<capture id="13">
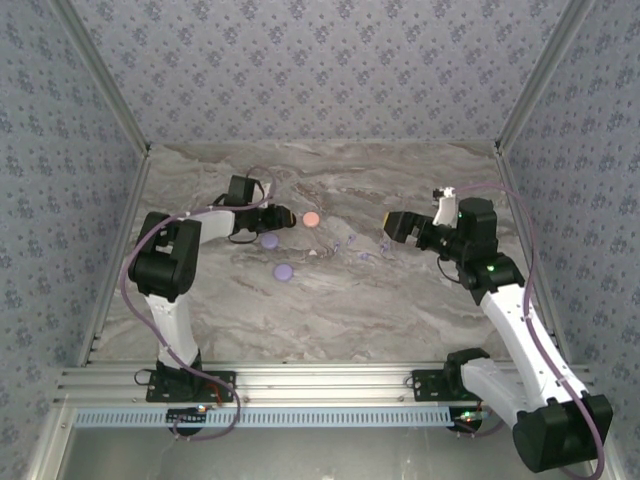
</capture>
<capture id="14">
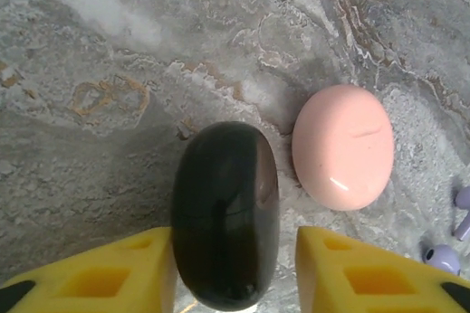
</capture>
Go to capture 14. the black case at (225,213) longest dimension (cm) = 4.5
